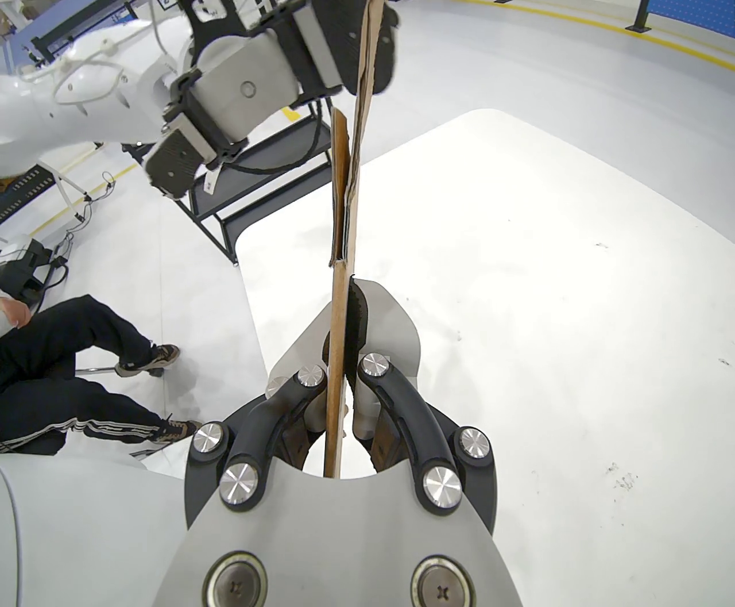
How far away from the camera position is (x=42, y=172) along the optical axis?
226.4 centimetres

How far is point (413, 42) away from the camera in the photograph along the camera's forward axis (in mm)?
2338

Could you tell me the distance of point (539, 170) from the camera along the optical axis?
410 millimetres

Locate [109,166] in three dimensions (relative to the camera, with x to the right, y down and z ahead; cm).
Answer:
(-239.6, -142.1, 278.1)

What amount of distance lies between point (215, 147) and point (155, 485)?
1.049 ft

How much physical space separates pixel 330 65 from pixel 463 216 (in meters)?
0.323

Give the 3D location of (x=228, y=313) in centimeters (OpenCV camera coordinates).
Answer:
(-53.2, 5.2, 128.9)

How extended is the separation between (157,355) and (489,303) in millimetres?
1157

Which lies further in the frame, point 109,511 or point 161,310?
point 161,310

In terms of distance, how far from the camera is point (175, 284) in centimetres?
150.3

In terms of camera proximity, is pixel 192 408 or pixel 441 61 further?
pixel 441 61

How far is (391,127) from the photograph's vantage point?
5.887ft

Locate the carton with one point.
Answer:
(347,190)

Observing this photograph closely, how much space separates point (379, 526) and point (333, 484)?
0.041 feet

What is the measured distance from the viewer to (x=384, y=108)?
1934 millimetres

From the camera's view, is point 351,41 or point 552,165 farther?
point 552,165

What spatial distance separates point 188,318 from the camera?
134.8 centimetres

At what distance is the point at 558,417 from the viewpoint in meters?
0.257
